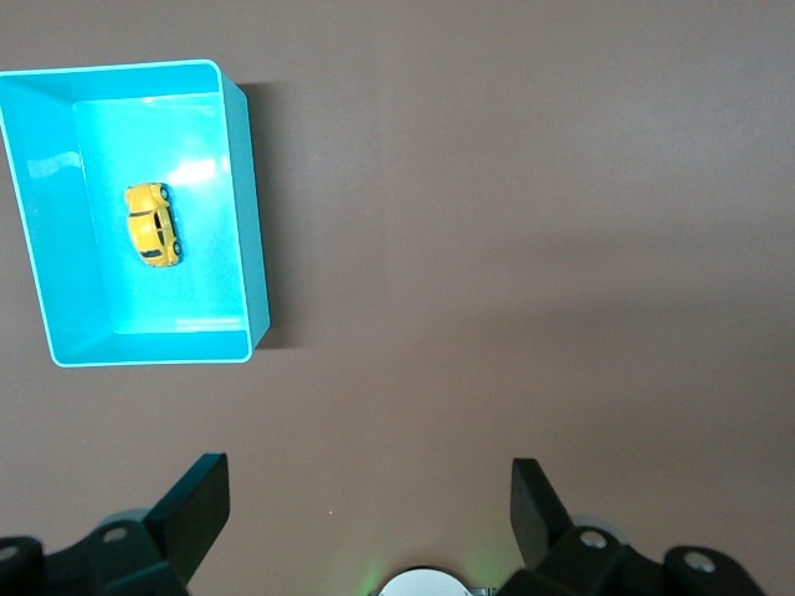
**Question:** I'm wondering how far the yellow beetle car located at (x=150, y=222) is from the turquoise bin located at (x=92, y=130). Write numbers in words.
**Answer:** one hundred forty-four millimetres

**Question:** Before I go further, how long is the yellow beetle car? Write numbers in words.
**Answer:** one hundred two millimetres

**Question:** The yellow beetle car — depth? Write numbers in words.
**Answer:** five hundred eighty-two millimetres

